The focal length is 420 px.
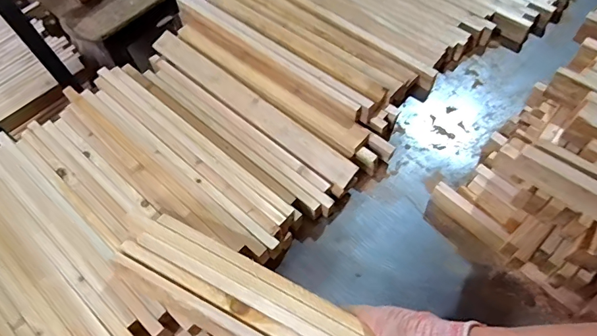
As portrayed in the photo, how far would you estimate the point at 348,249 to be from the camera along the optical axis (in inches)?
29.42

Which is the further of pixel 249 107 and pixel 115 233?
pixel 249 107

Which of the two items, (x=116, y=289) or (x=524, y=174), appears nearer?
(x=524, y=174)

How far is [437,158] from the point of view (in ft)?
2.700

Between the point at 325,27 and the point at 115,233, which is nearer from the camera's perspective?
the point at 115,233

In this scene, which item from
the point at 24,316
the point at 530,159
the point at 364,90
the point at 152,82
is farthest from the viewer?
the point at 152,82

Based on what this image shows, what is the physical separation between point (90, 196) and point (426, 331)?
1.888 ft

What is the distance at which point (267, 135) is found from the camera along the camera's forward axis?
2.656ft

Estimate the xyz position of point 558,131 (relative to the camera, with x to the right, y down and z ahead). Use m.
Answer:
(0.377, -0.053, 0.613)

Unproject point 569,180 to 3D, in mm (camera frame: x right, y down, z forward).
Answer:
(339, 15, 529)

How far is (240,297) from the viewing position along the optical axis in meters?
0.559

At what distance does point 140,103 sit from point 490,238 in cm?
68.0

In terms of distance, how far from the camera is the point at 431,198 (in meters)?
0.772

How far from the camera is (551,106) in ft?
2.255

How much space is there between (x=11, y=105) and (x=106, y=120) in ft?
2.215

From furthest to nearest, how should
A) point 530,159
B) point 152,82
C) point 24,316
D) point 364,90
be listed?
1. point 152,82
2. point 364,90
3. point 24,316
4. point 530,159

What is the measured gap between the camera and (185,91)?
87.7 centimetres

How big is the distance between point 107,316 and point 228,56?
547 mm

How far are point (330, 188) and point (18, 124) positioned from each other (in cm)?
104.3

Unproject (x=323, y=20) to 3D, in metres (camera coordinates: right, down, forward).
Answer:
(0.057, -0.332, 0.950)

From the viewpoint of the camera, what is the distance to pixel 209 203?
706 mm

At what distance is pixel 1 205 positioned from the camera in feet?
2.376

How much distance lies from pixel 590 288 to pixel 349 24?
67.1 cm
